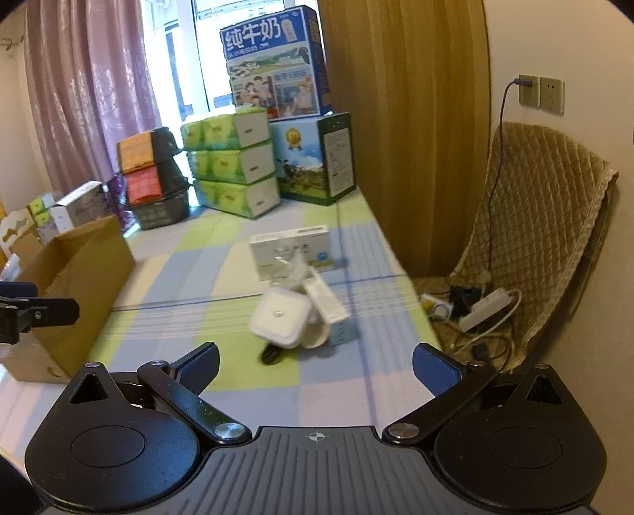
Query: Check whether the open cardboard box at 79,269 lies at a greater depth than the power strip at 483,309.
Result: no
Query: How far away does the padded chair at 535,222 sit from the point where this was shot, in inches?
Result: Somewhere near 22.1 inches.
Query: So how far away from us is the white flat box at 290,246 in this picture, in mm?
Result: 446 millimeters, roughly.
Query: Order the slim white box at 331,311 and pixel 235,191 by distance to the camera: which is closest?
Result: It's the slim white box at 331,311.
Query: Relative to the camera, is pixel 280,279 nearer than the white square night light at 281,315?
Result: no
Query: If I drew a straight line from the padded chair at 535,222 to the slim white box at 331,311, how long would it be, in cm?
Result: ~57.4 centimeters
